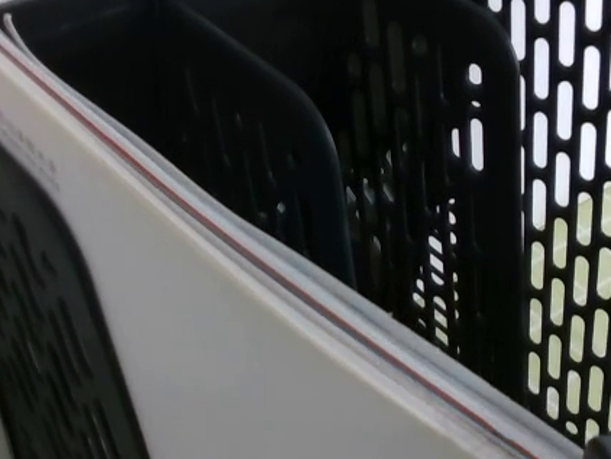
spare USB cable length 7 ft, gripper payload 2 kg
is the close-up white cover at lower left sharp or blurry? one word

blurry

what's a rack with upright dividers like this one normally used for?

keeping files or magazines upright

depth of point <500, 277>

39.8 centimetres.

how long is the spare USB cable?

7 ft

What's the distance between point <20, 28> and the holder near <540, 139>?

22.7 centimetres.

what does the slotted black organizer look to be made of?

black plastic

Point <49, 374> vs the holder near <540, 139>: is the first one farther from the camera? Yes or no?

No.

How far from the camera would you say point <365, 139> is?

42.4 centimetres.

